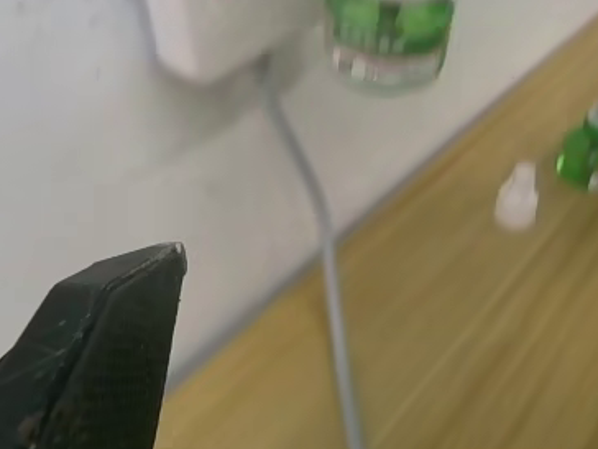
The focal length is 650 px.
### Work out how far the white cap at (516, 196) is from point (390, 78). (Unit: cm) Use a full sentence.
distance from the white cap at (516, 196) to point (390, 78) is roughly 21.3 centimetres

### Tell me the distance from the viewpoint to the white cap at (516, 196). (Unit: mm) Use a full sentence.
In this image, the depth of the white cap at (516, 196) is roughly 399 millimetres.

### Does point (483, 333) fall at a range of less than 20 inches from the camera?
yes

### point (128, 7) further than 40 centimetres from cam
no

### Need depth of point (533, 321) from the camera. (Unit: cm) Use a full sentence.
The distance between the lens and point (533, 321) is 35.5 centimetres.

